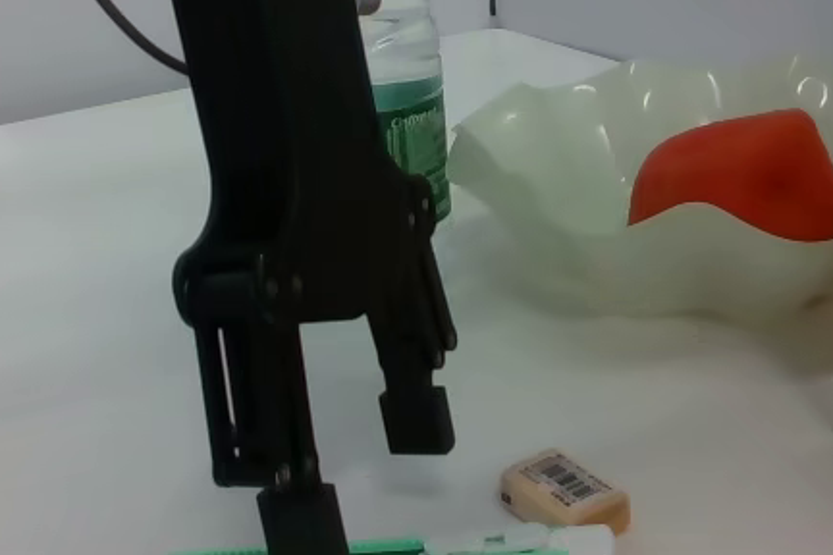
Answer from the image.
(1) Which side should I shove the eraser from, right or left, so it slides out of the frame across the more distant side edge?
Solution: right
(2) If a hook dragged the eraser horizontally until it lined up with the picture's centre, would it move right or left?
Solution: left
